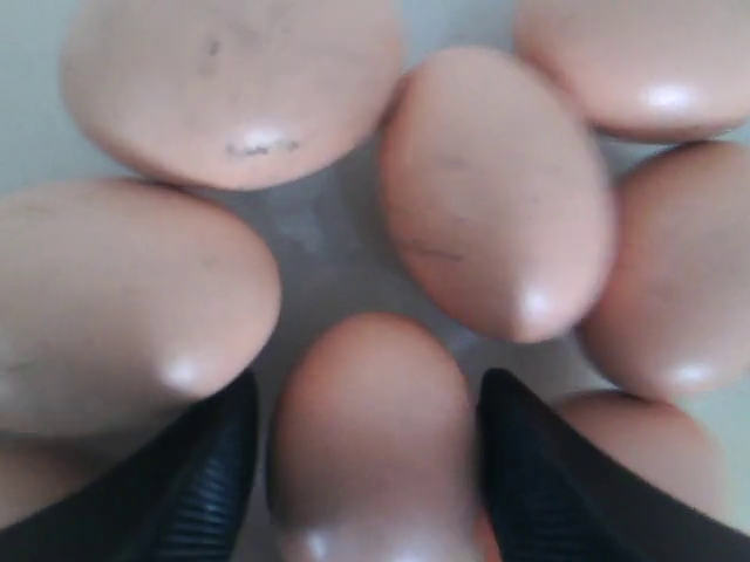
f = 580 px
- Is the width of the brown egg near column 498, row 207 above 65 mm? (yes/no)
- No
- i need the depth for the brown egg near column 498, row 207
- Approximately 92 mm.
